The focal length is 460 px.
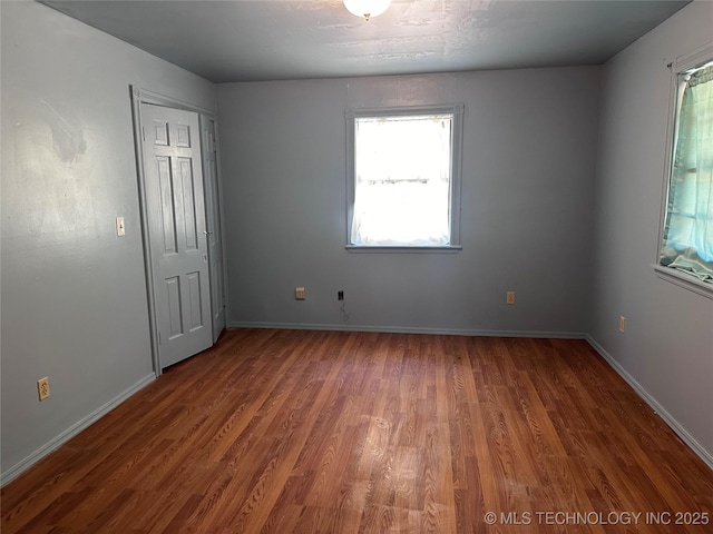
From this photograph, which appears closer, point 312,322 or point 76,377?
point 76,377

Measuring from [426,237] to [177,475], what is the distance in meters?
3.01

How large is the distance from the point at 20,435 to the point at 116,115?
2072 millimetres

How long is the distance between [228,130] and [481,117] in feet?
8.18

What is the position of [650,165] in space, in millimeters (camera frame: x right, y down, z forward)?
(2002, -695, 3131)

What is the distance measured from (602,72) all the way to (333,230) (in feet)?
9.24

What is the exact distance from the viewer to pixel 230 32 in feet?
10.0

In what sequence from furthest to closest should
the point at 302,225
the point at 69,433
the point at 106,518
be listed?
the point at 302,225
the point at 69,433
the point at 106,518

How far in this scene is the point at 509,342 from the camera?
4.39 metres

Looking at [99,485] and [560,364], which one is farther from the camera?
[560,364]

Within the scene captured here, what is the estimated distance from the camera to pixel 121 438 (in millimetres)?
2748

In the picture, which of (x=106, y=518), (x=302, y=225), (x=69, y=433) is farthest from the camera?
(x=302, y=225)

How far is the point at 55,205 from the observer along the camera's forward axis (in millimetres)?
2629

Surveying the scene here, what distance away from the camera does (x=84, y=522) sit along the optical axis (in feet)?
6.73

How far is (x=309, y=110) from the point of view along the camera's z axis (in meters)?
4.52

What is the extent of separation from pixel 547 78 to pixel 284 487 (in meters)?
3.96

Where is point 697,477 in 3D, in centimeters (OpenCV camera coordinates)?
(171, 106, 229)

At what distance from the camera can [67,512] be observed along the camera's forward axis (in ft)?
6.94

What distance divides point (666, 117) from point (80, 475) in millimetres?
3991

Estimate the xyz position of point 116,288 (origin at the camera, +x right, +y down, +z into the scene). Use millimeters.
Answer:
(-1659, 150, 3174)

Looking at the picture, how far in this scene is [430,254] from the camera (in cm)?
453

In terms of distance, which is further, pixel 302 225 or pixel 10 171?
pixel 302 225

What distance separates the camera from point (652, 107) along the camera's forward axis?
3111 mm
